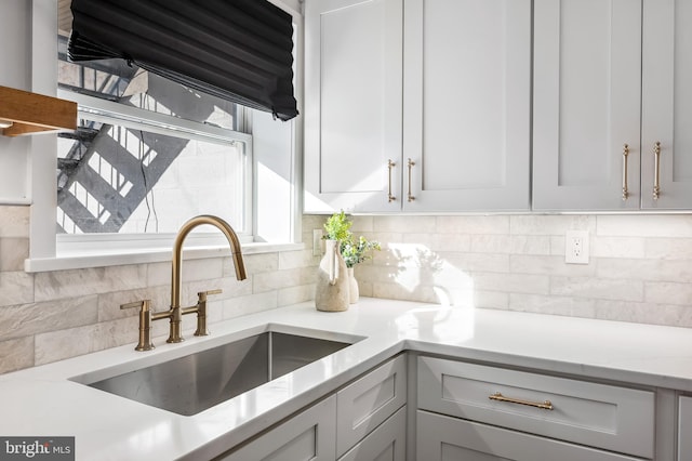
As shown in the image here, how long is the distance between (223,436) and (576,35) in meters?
1.57

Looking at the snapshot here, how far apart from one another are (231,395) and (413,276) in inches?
39.9

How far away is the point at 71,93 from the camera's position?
1.43 meters

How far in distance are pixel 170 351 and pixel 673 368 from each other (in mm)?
1356

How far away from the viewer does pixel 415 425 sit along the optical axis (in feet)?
4.98

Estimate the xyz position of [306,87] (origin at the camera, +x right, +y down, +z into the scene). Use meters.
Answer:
(-0.17, -0.63, 2.11)

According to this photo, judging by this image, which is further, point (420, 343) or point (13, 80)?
point (420, 343)

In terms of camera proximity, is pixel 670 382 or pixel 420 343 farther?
pixel 420 343

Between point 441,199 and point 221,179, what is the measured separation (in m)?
0.93

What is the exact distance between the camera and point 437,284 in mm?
2164

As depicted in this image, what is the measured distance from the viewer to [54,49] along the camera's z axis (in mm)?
1237

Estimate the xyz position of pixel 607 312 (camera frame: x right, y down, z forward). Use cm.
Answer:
(100, 31, 182)

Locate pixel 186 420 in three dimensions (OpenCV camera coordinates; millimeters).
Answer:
(-305, 362, 911)

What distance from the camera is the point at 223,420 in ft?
2.97

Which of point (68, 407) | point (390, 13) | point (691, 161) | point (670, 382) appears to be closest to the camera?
point (68, 407)

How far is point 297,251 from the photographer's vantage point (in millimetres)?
2135

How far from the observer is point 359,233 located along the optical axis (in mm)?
2363

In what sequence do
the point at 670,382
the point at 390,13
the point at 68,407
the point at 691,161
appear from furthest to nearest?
1. the point at 390,13
2. the point at 691,161
3. the point at 670,382
4. the point at 68,407

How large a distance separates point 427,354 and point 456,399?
0.16 metres

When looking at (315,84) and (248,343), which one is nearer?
(248,343)

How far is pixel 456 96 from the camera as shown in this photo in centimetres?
176

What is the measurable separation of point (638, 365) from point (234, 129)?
1.72m

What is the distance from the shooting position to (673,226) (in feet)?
5.61
